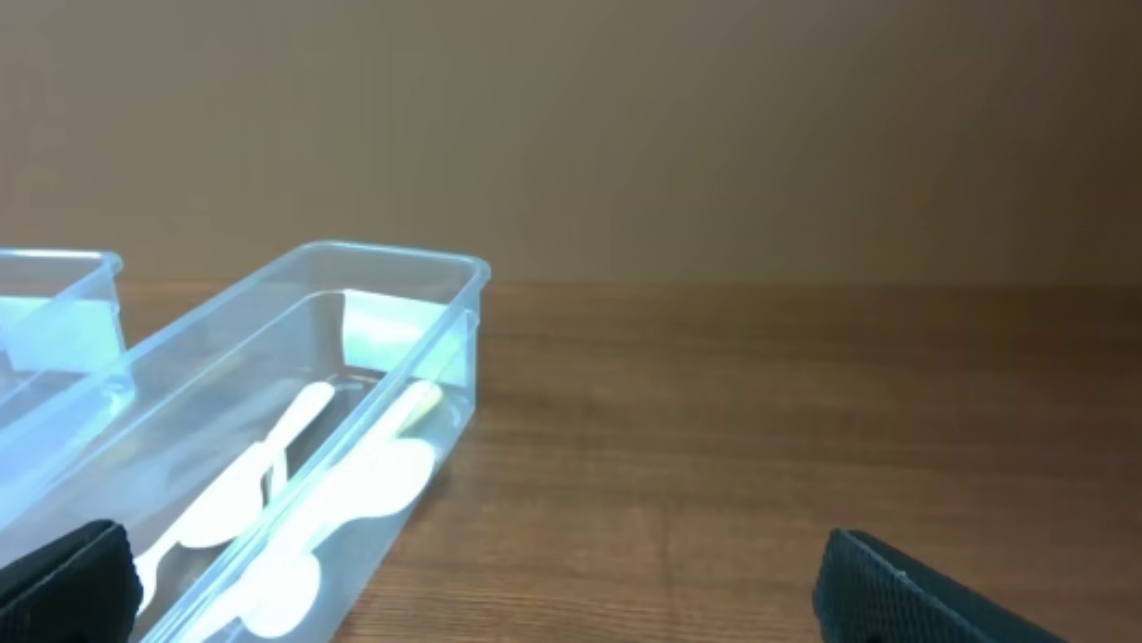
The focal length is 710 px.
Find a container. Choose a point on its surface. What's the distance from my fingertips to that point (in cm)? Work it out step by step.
Where the fingertips would meet: pixel (474, 560), depth ≈ 9.5 cm
Container: pixel (354, 316), depth ≈ 46.4 cm
Ahead = object depth − fingertip depth = 46.4 − 9.5 = 36.9 cm
Right of the fingertips ≈ -7.9 cm
Down from the fingertips ≈ -2.5 cm
Distance = √(ahead² + right² + down²) = √(36.9² + (-7.9)² + (-2.5)²) = 37.8 cm
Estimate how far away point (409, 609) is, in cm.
30.9
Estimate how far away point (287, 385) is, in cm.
44.5
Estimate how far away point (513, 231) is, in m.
0.608
